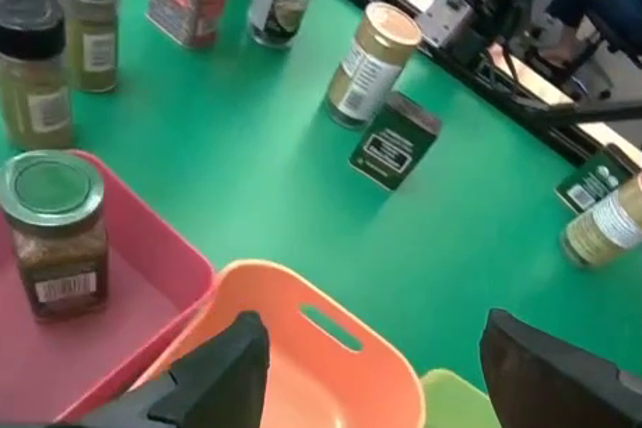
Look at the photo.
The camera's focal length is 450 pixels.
(1) how far do the fingers have to go forward to get to the herb jar at (86, 34)
A. 27.6 centimeters B. 17.8 centimeters
Solution: A
(2) Tell me whether the herb jar at (86, 34) is left or right of the end effector.
A. left B. right
Solution: A
(3) Please estimate how far the salmon plastic tray at (21, 369) lies ahead of the gripper tips along its pointing axis.
A. 7.0 centimeters B. 39.7 centimeters C. 12.5 centimeters D. 22.3 centimeters
Solution: C
